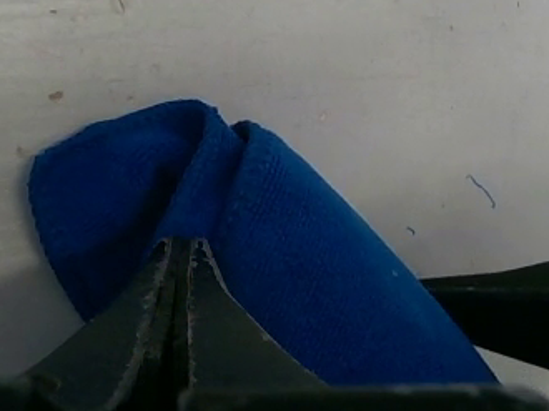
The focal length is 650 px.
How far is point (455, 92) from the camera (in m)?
0.24
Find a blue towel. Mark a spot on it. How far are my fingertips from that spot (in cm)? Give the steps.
Where the fingertips would meet: at (184, 249), depth ≈ 14.8 cm
Blue towel: at (152, 173), depth ≈ 16.2 cm
Forward = object depth − fingertip depth = 16.2 − 14.8 = 1.4 cm
Right of the fingertips ≈ -0.9 cm
Down from the fingertips ≈ -1.6 cm
Total distance = √(forward² + right² + down²) = √(1.4² + (-0.9)² + (-1.6)²) = 2.3 cm
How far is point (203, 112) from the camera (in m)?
0.17
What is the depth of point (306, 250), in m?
0.15
